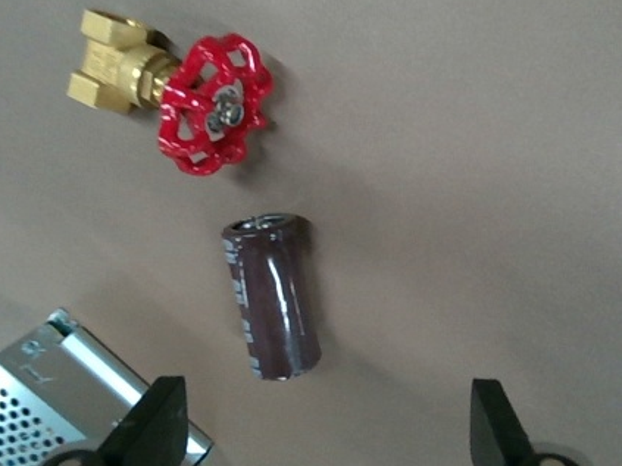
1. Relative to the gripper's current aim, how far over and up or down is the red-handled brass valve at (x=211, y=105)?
Left: 4.0 centimeters, up: 9.2 centimeters
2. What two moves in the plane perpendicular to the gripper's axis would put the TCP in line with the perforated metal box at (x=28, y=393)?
Left: 12.6 centimeters, down: 2.2 centimeters
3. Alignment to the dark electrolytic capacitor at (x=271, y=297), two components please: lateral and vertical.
Left: 2.5 centimeters, up: 2.0 centimeters
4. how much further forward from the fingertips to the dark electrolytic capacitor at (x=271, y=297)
5.8 centimeters
